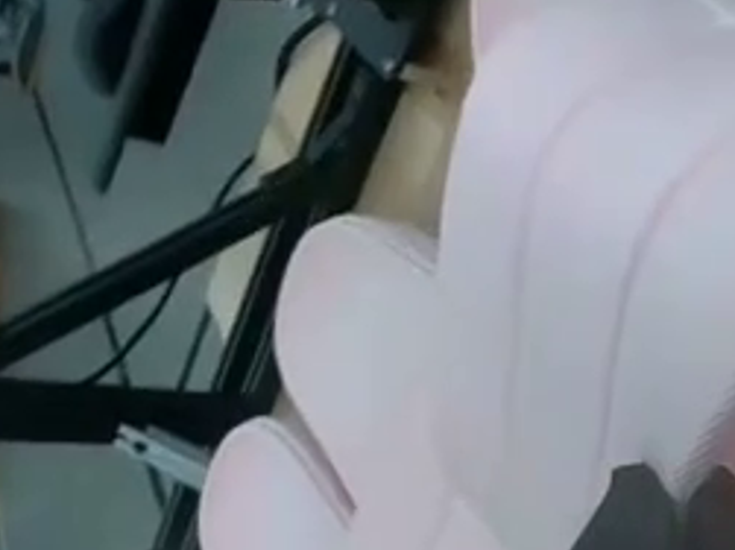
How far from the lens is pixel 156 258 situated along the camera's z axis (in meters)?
0.669

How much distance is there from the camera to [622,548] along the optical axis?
7.7cm

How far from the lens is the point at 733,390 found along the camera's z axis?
8.8cm

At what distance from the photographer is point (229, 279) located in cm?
84.5

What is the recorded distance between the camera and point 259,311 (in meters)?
0.759

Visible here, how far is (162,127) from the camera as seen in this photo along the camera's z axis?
1.020 metres

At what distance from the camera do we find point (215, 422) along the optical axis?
750mm

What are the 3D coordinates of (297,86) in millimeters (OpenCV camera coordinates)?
(-50, -148, 791)

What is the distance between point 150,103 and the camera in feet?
3.252

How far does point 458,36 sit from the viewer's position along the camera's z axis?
0.606 m
